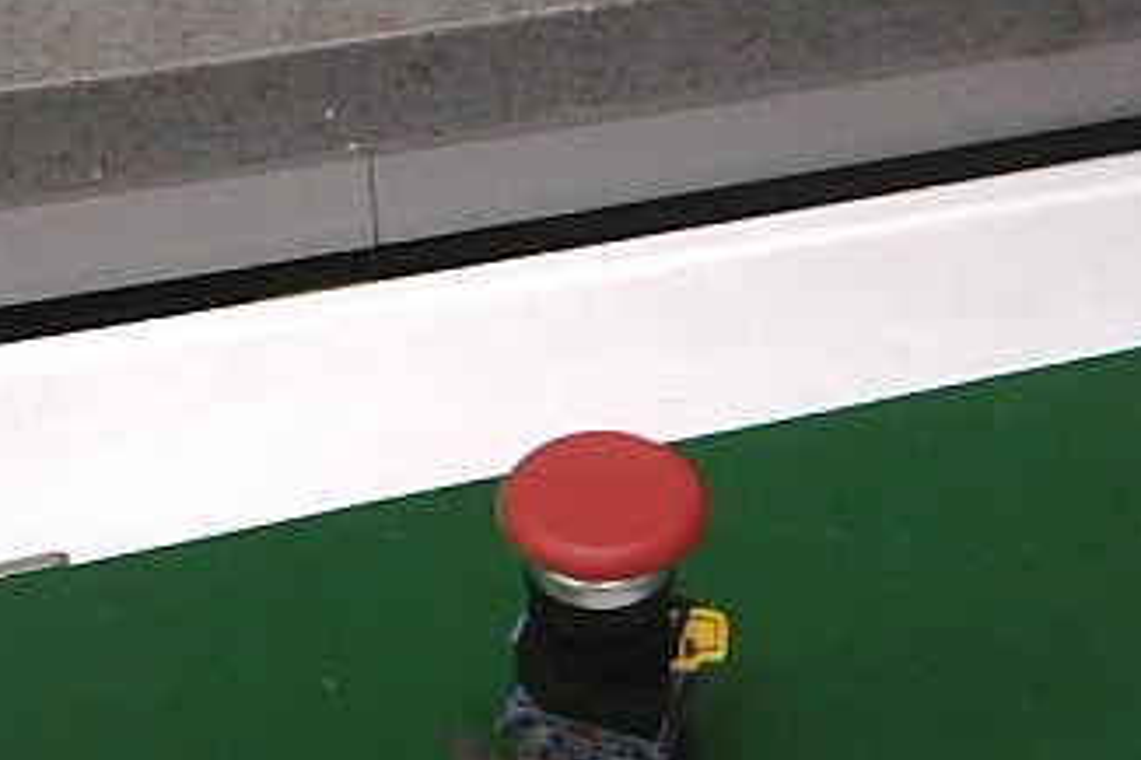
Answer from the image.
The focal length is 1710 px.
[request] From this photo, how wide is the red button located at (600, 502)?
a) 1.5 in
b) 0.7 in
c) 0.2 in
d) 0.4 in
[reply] a)
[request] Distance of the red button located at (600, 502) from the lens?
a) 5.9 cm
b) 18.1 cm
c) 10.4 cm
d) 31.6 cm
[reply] d)
